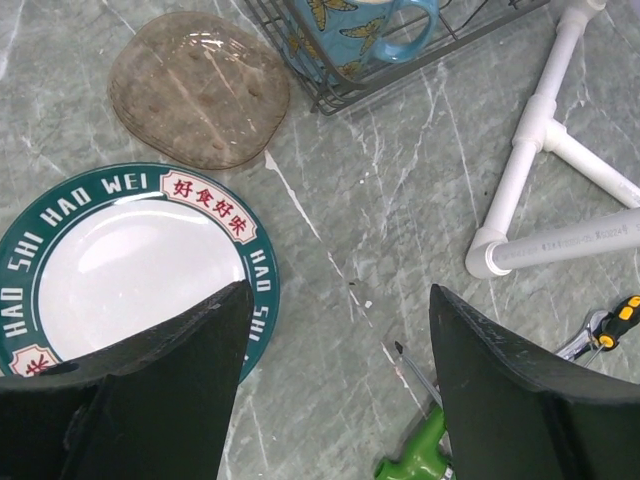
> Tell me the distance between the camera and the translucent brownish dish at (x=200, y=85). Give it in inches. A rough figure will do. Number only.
16
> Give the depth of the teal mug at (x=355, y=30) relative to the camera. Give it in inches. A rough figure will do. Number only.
13
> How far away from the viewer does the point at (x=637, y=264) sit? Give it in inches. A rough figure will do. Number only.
20
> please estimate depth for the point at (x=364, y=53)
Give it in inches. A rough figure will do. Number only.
15
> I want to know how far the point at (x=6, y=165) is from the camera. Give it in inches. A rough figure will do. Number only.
14
